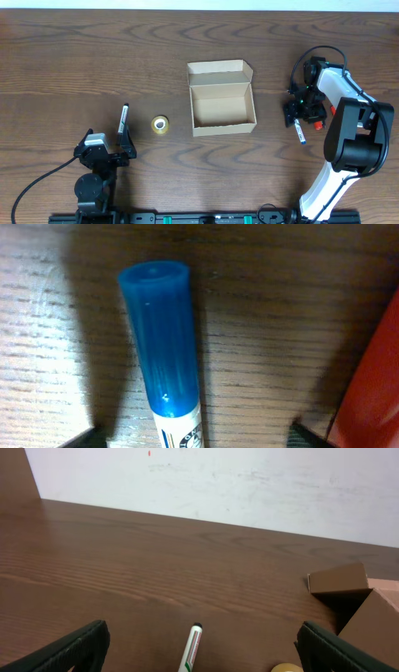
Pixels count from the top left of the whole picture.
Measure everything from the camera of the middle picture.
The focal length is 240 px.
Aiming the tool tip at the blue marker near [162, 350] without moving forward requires 0.007 metres to the left and 0.050 metres up.
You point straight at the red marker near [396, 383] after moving 0.049 metres to the right and 0.041 metres up.
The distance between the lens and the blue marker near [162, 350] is 0.054 metres.
